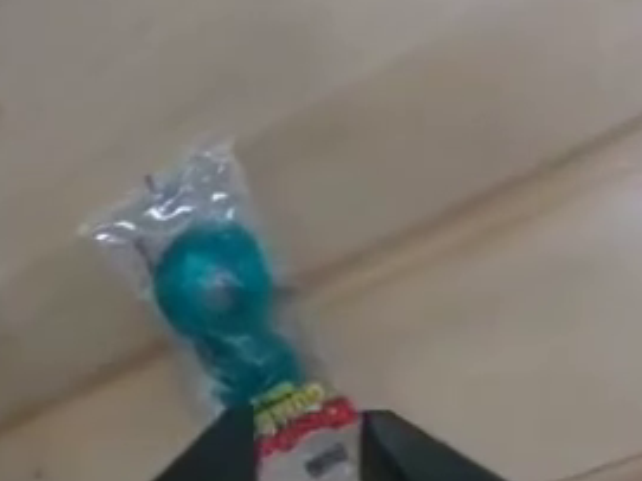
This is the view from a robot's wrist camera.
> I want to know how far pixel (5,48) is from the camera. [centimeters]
17.7 cm.
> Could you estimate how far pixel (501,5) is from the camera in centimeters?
15.0 cm.
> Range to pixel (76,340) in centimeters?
17.2 cm.
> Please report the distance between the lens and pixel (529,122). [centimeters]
14.9 cm.
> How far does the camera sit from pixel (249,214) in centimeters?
16.2 cm.
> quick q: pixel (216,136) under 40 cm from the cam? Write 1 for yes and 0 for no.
1
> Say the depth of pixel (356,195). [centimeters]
15.7 cm.
